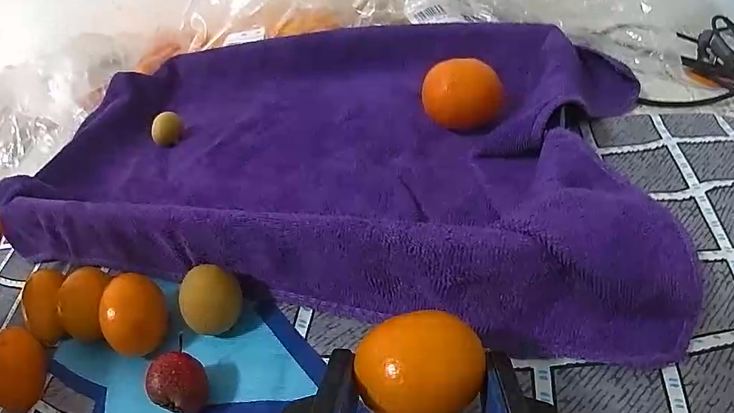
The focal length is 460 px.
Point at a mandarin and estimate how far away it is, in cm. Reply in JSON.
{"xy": [461, 92], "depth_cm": 21.4}
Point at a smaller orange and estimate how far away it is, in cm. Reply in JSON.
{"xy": [420, 369], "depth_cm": 10.1}
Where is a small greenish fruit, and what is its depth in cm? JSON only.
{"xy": [165, 128], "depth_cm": 27.2}
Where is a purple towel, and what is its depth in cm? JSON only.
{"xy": [337, 202], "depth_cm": 20.3}
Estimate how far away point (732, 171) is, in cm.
18.1
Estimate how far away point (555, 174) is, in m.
0.152
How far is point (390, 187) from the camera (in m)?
0.204
